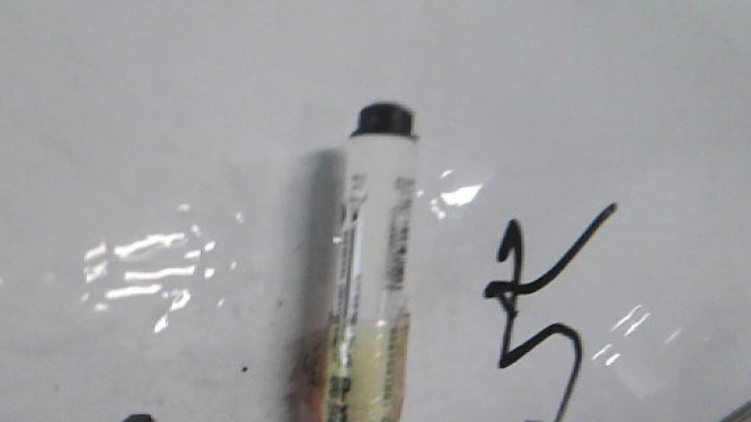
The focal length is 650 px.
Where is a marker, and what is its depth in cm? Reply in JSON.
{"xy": [370, 318], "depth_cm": 14.5}
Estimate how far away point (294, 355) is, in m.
0.165
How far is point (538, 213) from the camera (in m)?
0.211
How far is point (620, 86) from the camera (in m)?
0.225
